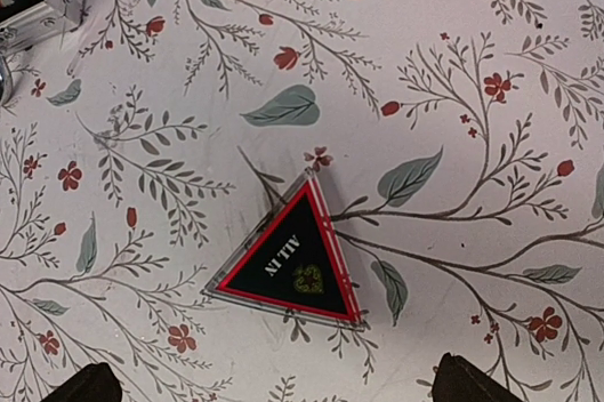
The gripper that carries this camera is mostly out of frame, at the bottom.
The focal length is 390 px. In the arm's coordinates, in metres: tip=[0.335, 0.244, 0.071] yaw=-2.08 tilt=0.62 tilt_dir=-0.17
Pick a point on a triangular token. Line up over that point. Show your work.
Triangular token: at (288, 265)
Spot straight below the gripper: (309, 334)
Offset right in the image ≈ -0.008 m
Offset up in the image ≈ 0.030 m
Image right, in the arm's axes = (cos(yaw), sin(yaw)) = (cos(-2.08), sin(-2.08)) = (-0.487, -0.873)
Image up, in the arm's axes = (-sin(yaw), cos(yaw)) = (0.873, -0.487)
Move = offset right × image right + offset up × image up = -0.008 × (-0.487, -0.873) + 0.030 × (0.873, -0.487) = (0.030, -0.008) m
New position = tip + move = (0.335, 0.244) + (0.030, -0.008) = (0.365, 0.236) m
Distance to move = √(0.030² + (-0.008)²) = 0.031 m
Already lined up (within 0.02 m)? 0.031 ≥ 0.02, so no
